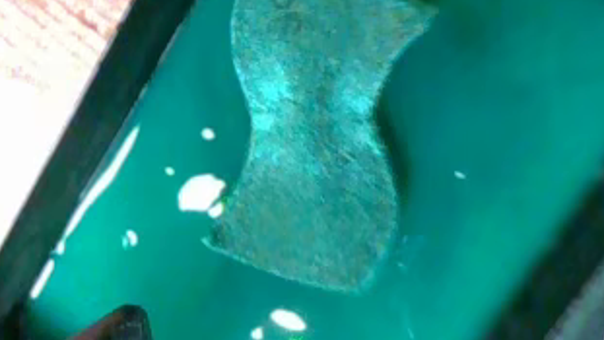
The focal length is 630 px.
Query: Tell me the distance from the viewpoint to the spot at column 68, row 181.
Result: The spot at column 68, row 181 is at a depth of 25.8 cm.
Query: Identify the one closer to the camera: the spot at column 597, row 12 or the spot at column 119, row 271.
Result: Comparing how far the spot at column 597, row 12 and the spot at column 119, row 271 are from the camera, the nearer is the spot at column 597, row 12.
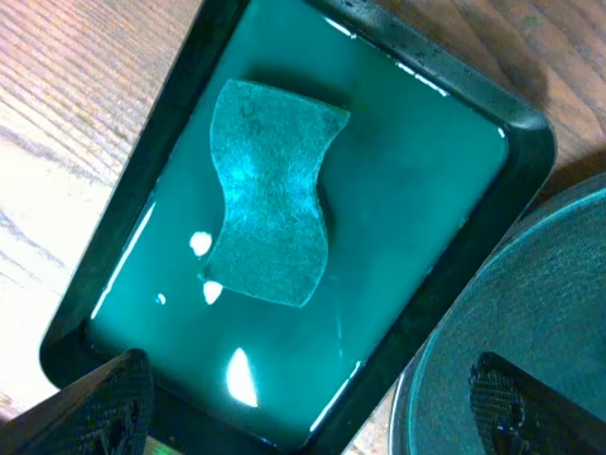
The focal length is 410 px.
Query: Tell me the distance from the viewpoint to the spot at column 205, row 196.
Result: The spot at column 205, row 196 is at a depth of 25.2 cm.
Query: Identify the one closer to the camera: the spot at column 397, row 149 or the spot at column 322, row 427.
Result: Comparing how far the spot at column 397, row 149 and the spot at column 322, row 427 are from the camera, the nearer is the spot at column 397, row 149.
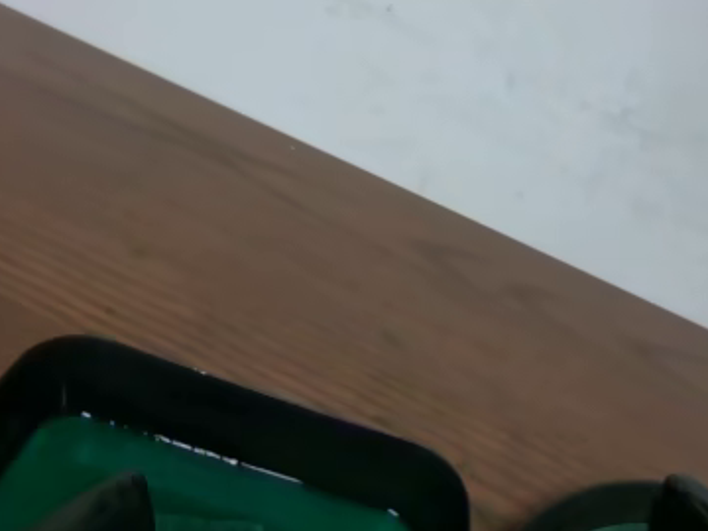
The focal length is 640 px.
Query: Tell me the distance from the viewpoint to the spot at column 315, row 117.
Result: The spot at column 315, row 117 is at a depth of 61.7 cm.
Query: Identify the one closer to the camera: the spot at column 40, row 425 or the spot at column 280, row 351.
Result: Comparing how far the spot at column 40, row 425 and the spot at column 280, row 351 are from the camera, the nearer is the spot at column 40, row 425.
